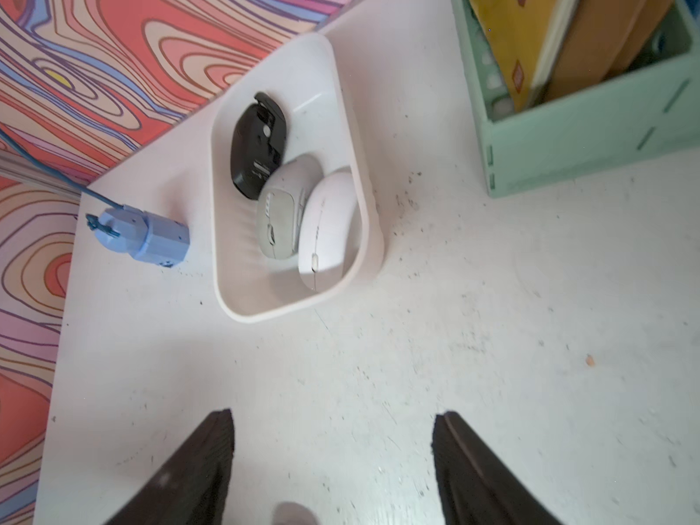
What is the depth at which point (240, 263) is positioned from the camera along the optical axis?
12.08 inches

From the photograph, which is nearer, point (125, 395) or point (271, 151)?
point (271, 151)

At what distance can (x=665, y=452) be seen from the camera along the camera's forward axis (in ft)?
0.58

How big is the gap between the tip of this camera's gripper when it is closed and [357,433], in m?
0.18

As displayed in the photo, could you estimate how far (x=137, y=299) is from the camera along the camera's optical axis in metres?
0.44

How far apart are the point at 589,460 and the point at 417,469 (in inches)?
4.39

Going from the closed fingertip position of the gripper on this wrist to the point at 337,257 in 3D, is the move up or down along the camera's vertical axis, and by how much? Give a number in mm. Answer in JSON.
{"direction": "up", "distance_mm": 54}

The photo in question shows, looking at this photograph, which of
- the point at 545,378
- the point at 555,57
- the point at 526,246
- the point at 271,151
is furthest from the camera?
the point at 271,151

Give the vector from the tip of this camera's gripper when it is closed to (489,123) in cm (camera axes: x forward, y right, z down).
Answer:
(6.8, 7.8, -12.1)

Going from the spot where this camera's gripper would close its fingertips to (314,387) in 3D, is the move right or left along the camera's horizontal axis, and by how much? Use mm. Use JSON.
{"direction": "left", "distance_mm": 32}

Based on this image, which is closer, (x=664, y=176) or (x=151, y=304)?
(x=664, y=176)

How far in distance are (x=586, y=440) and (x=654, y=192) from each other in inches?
6.21

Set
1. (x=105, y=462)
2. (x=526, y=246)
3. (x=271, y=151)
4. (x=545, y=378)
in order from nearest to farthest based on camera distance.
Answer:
(x=545, y=378)
(x=526, y=246)
(x=271, y=151)
(x=105, y=462)

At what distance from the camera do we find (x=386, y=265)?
275 mm

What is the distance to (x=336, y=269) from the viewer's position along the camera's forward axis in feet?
0.87

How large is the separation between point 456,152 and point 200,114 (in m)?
0.42

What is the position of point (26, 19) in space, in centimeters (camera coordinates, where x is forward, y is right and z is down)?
(35.6, -41.0, -28.8)

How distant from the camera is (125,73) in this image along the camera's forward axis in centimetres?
43.1

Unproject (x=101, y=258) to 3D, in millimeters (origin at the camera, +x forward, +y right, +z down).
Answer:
(518, -453, -7)

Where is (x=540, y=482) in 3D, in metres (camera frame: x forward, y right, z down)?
(0.198, 0.125, 0.135)

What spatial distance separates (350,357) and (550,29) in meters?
0.26

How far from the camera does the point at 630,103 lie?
15.3cm

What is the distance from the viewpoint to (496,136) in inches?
6.59

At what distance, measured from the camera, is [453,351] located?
23.6cm

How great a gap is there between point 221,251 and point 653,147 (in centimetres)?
34.2

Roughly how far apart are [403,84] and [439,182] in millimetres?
115

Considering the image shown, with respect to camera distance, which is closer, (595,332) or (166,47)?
(595,332)
